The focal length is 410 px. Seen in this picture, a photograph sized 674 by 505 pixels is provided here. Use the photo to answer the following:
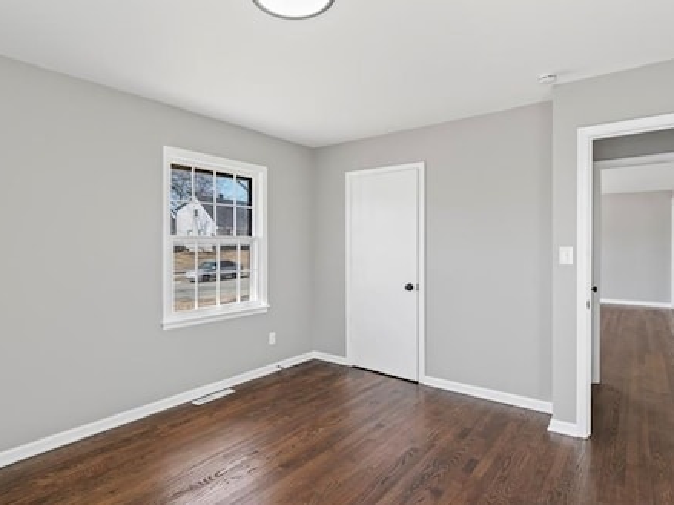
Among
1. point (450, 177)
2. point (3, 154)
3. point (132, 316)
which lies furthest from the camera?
point (450, 177)

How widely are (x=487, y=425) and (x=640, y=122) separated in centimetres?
235

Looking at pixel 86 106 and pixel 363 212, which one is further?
pixel 363 212

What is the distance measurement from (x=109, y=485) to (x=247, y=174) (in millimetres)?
2835

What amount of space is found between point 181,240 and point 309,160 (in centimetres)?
195

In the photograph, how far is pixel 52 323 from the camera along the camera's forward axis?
2.69 m

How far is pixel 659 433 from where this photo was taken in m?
3.11

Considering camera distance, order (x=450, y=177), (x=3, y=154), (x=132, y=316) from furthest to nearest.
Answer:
1. (x=450, y=177)
2. (x=132, y=316)
3. (x=3, y=154)

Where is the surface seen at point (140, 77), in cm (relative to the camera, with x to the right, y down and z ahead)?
(-138, -123, 279)

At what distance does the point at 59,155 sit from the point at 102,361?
1489 mm

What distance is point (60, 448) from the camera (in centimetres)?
270

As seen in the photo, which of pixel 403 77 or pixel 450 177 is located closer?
pixel 403 77

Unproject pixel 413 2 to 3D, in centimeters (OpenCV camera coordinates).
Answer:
(37, -121, 198)

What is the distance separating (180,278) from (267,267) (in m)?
1.00

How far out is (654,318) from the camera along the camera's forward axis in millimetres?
7612

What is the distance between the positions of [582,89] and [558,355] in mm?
1898

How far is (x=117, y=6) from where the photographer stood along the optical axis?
1.95 meters

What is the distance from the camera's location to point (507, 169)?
363 centimetres

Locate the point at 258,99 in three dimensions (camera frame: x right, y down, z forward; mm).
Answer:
(-634, -1234, 3241)

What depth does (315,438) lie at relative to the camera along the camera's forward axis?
294 centimetres

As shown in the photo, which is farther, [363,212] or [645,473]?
[363,212]

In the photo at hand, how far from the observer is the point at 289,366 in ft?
15.0

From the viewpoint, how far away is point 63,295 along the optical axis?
2.74 meters
